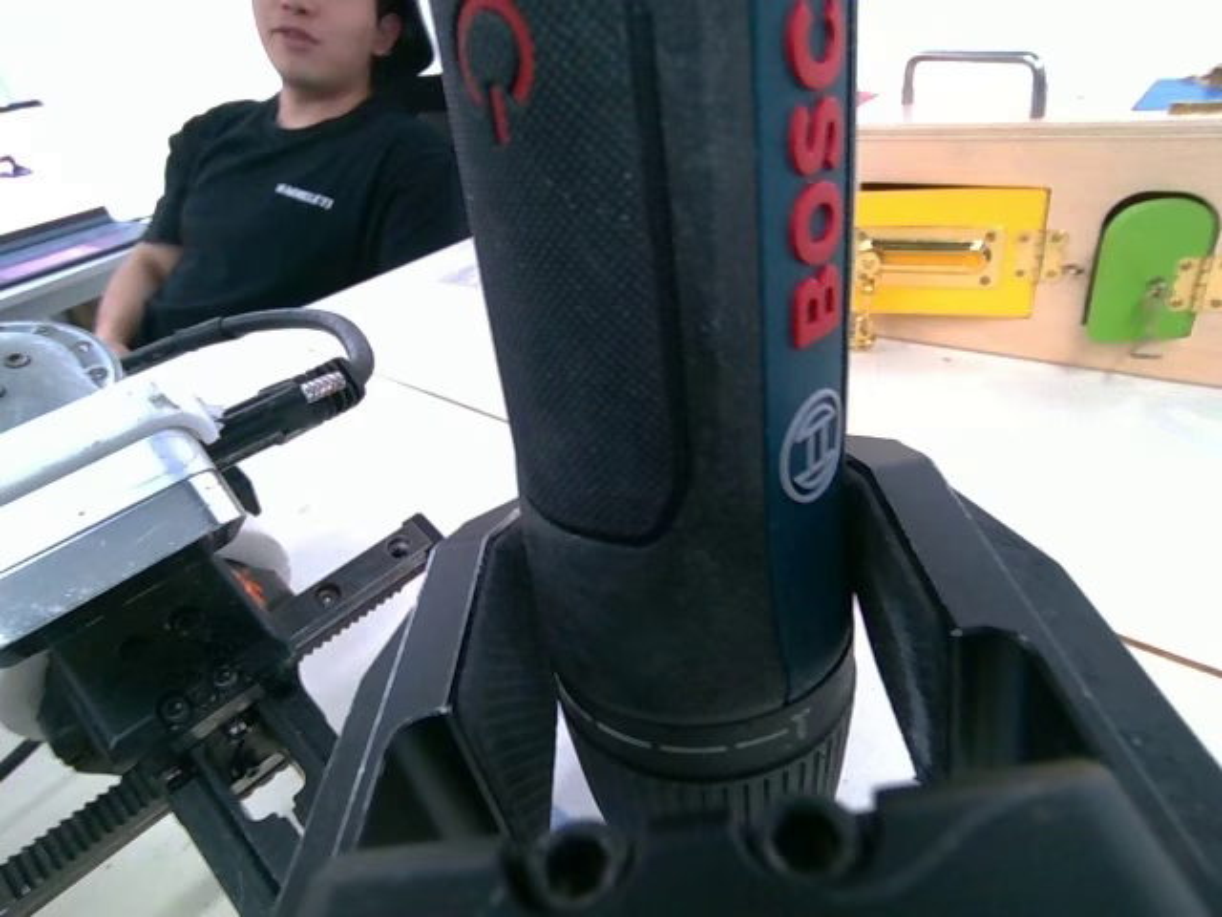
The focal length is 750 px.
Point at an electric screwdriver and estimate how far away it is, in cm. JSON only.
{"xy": [655, 148], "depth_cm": 5.5}
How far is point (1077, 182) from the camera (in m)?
0.348
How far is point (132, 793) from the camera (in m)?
0.143
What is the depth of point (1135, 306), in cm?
35.1
